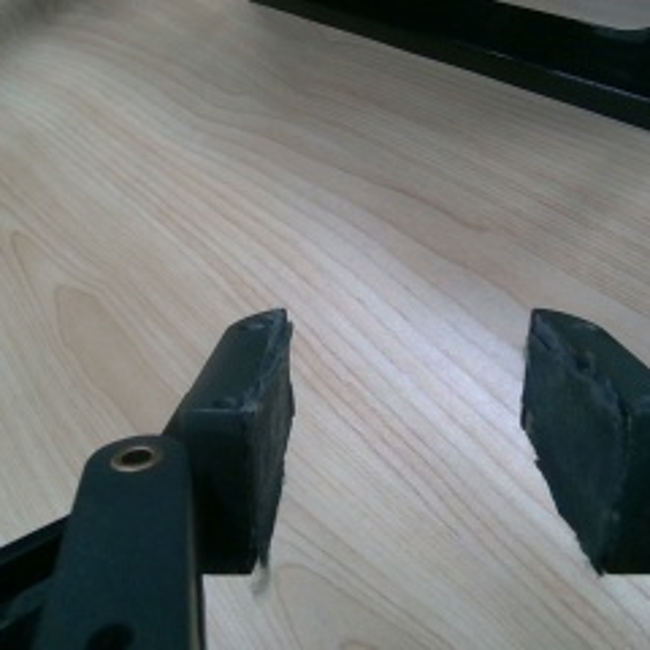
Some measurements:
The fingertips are 8cm off the table.
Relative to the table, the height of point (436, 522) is 0cm.
